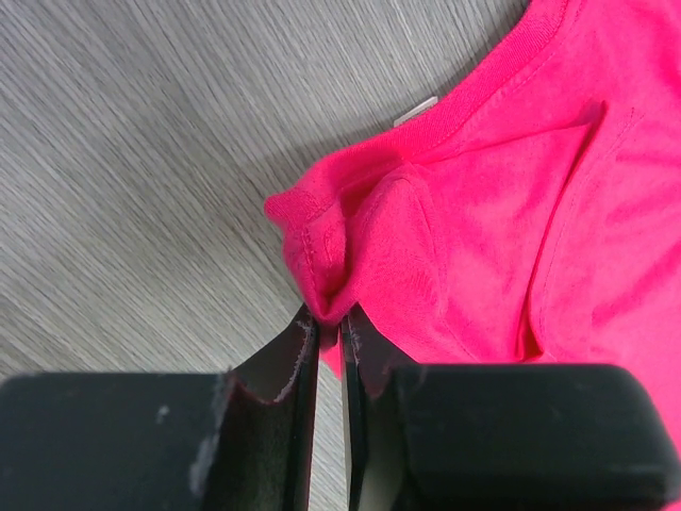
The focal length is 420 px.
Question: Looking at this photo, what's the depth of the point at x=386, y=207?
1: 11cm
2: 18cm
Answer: 2

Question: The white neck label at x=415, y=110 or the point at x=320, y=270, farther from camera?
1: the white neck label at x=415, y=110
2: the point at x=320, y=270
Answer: 1

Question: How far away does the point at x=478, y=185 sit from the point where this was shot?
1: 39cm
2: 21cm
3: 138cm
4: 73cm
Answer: 2

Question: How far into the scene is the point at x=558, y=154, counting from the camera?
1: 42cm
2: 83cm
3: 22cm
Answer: 3

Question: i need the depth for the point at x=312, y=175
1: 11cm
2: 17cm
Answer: 2

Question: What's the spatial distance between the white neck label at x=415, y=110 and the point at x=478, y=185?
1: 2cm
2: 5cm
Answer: 2

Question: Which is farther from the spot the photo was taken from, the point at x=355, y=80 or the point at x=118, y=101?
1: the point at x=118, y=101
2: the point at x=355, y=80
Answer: 2

